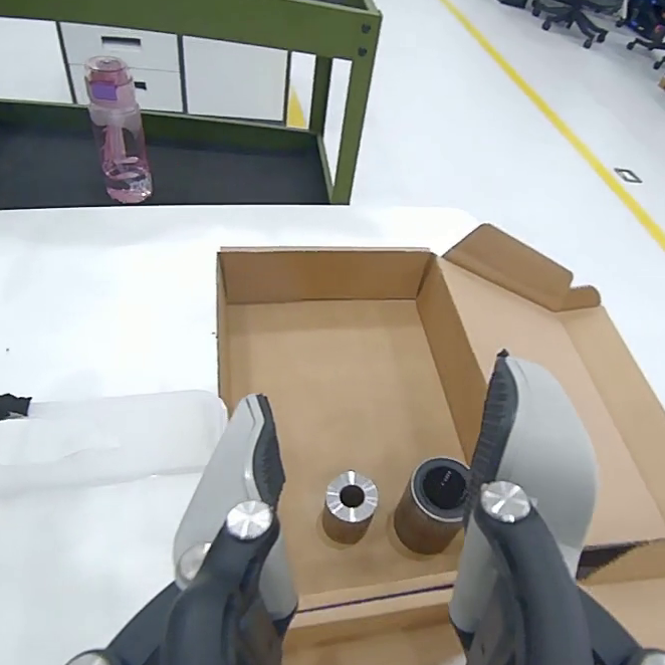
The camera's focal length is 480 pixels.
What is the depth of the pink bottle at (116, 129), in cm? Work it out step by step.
True size: about 7.7 cm
Endpoints: (94, 135), (142, 124)
Size in pixels = sqrt((142 - 94)^2 + (135 - 124)^2) = 49 px
Distance from the camera = focal length * true size / size in pixels = 480 * 7.7 / 49 = 75.4 cm
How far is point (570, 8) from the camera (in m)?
3.59
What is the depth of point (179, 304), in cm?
48.4
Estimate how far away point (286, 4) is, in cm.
54.0
